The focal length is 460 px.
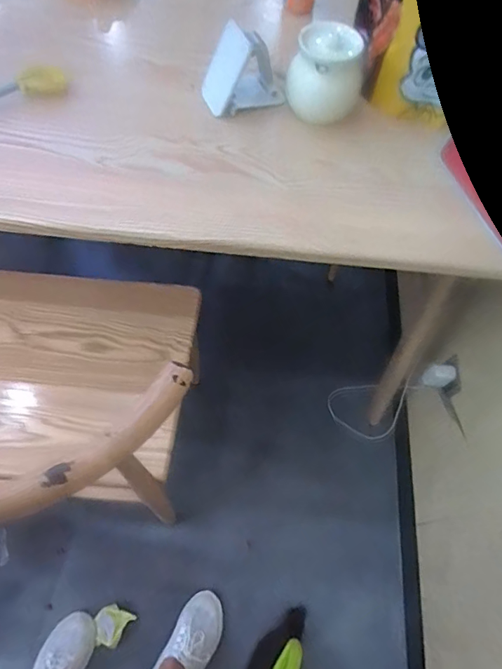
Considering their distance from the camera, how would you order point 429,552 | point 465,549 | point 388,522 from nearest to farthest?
1. point 465,549
2. point 429,552
3. point 388,522

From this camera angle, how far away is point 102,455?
18.05 inches

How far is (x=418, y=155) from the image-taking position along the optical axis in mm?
653

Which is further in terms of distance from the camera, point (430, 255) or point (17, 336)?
point (17, 336)

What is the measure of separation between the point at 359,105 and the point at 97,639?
1.14 m

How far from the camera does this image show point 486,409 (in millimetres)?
806

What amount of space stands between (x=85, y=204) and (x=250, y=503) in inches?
31.53

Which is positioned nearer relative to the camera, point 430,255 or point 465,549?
point 430,255

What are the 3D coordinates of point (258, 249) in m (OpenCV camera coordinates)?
(0.009, -0.108, 0.584)

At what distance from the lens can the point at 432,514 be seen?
38.04 inches

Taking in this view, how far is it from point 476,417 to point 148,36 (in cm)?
90.4

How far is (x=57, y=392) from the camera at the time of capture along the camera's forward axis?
32.03 inches

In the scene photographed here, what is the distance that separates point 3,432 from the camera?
766 mm

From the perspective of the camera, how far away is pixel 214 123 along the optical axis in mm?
666

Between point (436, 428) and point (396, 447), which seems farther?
point (396, 447)

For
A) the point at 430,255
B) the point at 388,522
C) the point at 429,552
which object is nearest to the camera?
the point at 430,255

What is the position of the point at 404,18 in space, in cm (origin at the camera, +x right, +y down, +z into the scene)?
(19.9, -40.8, 59.0)

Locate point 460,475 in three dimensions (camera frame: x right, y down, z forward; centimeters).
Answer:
(40.4, 27.2, 88.2)

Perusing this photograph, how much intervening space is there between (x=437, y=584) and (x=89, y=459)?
802 mm

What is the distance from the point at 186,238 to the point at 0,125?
32.8 centimetres

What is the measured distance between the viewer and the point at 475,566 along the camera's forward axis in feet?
2.59

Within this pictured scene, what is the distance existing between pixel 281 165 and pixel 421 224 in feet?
0.68

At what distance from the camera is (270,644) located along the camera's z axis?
3.177ft
